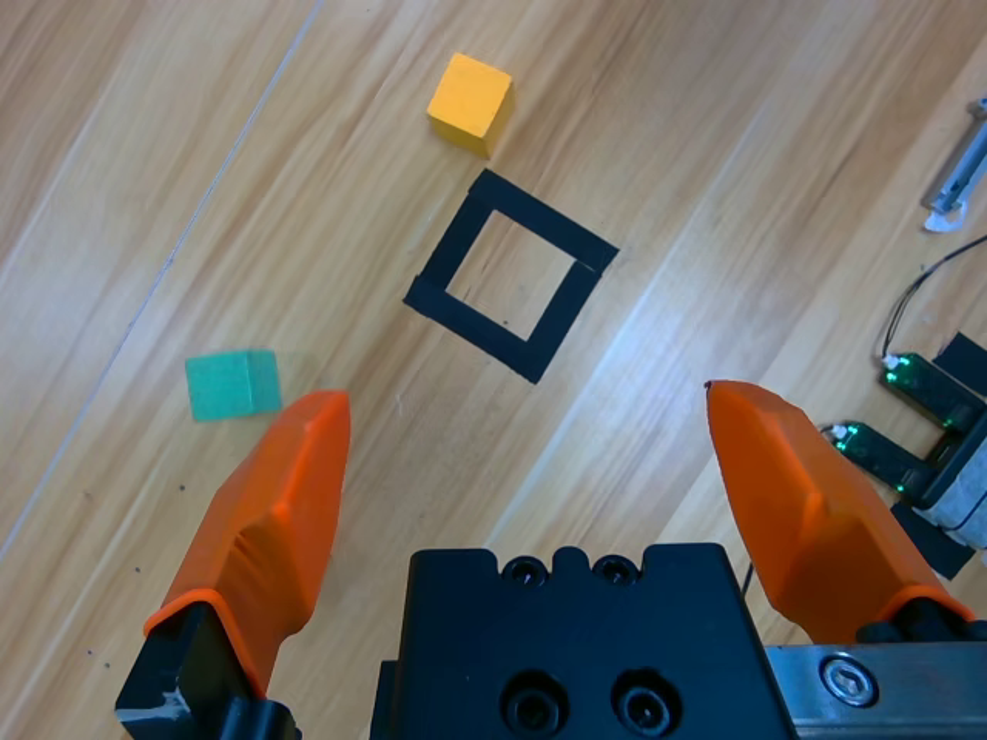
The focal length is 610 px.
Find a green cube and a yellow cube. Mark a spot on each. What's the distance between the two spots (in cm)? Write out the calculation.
Green cube: at (232, 384), depth ≈ 36.7 cm
Yellow cube: at (471, 107), depth ≈ 35.4 cm
Offset in the image plane ≈ 21.8 cm
Depth offset = 36.7 − 35.4 = 1.3 cm
Total distance = √(offset in the image plane² + depth offset²) = √(21.8² + 1.3²) = 21.8 cm
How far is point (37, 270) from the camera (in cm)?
42.0
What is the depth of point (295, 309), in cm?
40.5
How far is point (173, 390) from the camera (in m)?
0.413
